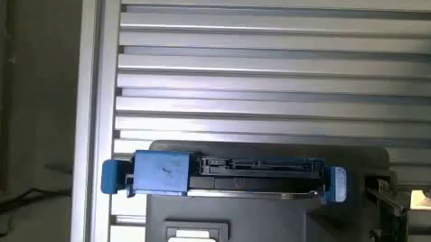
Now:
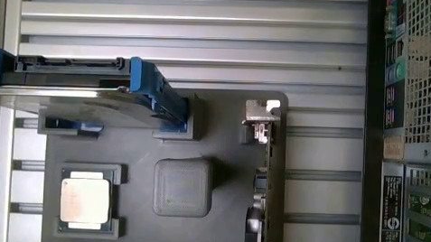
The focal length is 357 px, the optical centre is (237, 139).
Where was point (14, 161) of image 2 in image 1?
[111, 216]
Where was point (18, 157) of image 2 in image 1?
[114, 212]
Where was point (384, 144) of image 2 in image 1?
out of view
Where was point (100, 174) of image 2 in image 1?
[206, 233]
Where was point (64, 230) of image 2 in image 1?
out of view
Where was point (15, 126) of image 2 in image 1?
hidden
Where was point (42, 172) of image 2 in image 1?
[141, 227]
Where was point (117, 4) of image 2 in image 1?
[214, 57]
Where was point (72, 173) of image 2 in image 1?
[178, 232]
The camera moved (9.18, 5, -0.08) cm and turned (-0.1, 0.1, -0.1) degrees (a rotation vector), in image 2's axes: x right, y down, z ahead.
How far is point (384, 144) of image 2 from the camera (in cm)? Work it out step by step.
Same point in image 1: out of view, so can't triangulate
Depth by eye ~ 30.4 cm
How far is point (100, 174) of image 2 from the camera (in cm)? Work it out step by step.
Same point in image 1: (206, 233)
Lens distortion: small
Corrected for the turn = (206, 233) rotated by (0.1, -0.1, 0.1) degrees = (205, 232)
Shift in x = 205 - 100 = 105 px
Pixels from centre = 205 - 237 = -32 px
Depth = (focal length * move right - pixels from centre * move ahead) / shift = (357 * 9.18 - (-32) * (-0.08)) / 105 = (3277.26 - 2.56) / 105 = 3274.7 / 105 = 31.2 cm
